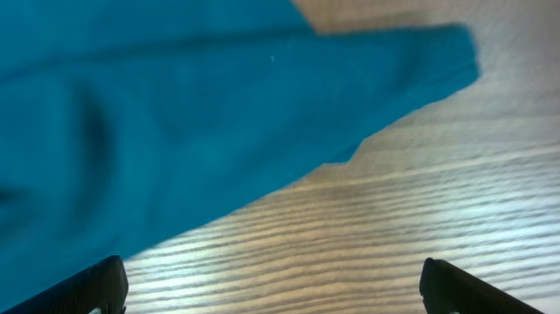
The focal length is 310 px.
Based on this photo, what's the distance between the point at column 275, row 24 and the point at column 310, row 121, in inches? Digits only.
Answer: 2.2
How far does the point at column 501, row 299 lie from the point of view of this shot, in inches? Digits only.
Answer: 2.6
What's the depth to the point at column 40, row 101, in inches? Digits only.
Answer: 7.2
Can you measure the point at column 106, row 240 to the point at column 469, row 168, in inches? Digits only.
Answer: 9.3
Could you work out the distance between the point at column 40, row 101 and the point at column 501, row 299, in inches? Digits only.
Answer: 9.2
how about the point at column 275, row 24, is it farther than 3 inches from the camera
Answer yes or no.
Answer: yes
